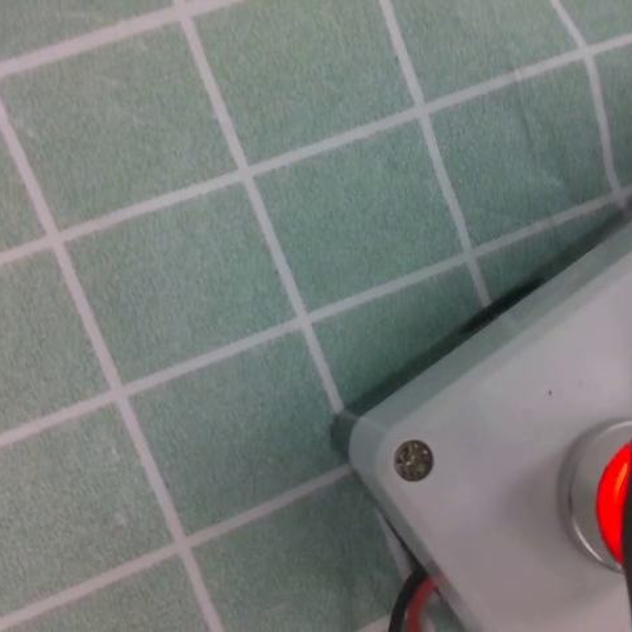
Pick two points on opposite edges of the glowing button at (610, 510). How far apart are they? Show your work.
Real size ~ 1.6 cm
Opposite edges: (607, 548), (616, 452)
Apparent size = sqrt((616 - 607)**2 + (548 - 452)**2) = 96 px
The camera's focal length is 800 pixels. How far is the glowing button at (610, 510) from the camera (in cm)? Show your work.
Depth = focal length * real size / apparent size = 800 * 1.6 / 96 = 13.3 cm
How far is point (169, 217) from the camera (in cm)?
19.5
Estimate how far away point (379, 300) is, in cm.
20.4
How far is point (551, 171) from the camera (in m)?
0.214
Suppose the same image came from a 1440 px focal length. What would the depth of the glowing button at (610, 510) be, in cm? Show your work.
Depth = focal length * real size / apparent size = 1440 * 1.6 / 96 = 24.0 cm
